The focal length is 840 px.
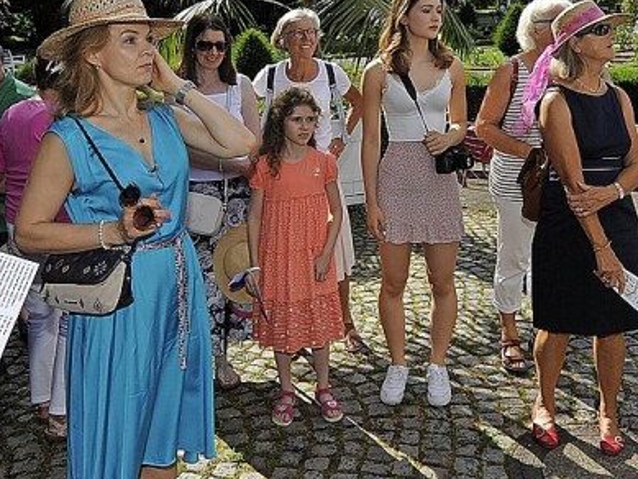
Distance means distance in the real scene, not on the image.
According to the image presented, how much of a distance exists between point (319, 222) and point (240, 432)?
1.16 metres

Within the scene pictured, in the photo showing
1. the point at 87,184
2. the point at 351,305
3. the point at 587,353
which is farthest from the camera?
the point at 351,305

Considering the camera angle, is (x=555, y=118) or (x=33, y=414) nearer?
(x=555, y=118)

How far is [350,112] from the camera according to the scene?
5.52 metres

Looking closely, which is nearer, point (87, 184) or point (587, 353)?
point (87, 184)

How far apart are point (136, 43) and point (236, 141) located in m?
0.58

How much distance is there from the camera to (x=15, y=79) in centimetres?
486

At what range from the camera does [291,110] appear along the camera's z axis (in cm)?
417

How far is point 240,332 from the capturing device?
507cm

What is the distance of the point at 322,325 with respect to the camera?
4395mm

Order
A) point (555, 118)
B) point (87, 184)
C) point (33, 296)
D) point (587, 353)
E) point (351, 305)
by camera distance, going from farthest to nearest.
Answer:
point (351, 305) > point (587, 353) > point (33, 296) > point (555, 118) > point (87, 184)

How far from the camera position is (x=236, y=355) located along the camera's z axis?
5411 millimetres

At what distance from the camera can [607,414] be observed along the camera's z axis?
13.1ft

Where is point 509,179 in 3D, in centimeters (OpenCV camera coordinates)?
(117, -36, 506)

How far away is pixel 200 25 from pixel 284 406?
218 cm

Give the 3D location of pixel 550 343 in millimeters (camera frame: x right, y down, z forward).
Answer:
(1128, 507, 3976)

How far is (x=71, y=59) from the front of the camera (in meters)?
2.81

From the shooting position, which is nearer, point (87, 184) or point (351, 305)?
point (87, 184)

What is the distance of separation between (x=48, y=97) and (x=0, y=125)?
1405 millimetres

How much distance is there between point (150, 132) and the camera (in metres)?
2.91

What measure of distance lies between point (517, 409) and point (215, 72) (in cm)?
254

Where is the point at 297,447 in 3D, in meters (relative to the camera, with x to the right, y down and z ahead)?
(-0.10, 1.04, 4.19)

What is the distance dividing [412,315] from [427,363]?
31.0 inches
